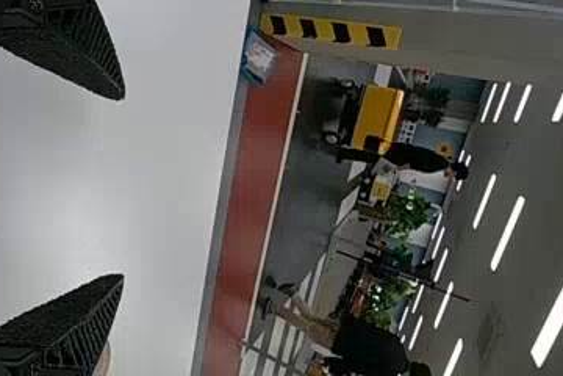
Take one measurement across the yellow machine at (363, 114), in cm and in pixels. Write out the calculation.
Actual span ≈ 70.1 cm
Opposite edges: (356, 147), (370, 84)
Span in the image = sqrt((370 - 356)^2 + (147 - 84)^2) = 65 px
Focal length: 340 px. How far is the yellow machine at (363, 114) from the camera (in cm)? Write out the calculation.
Depth = focal length * actual span / span in the image = 340 * 70.1 / 65 = 366.7 cm
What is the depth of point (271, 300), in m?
3.873
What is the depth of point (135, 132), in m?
0.316
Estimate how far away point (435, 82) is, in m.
9.986
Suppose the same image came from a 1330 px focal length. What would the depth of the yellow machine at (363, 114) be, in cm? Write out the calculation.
Depth = focal length * actual span / span in the image = 1330 * 70.1 / 65 = 1434.4 cm
